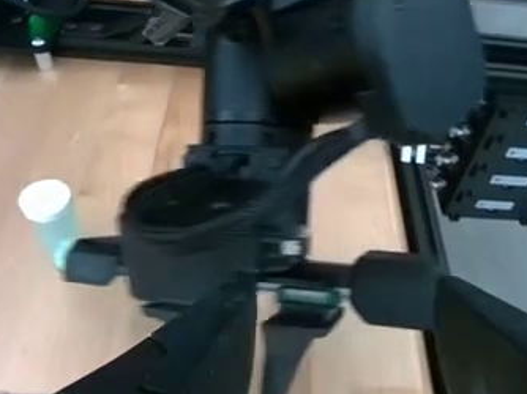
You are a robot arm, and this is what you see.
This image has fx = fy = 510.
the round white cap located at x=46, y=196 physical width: 2.7 cm
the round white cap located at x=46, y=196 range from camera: 28.7 cm
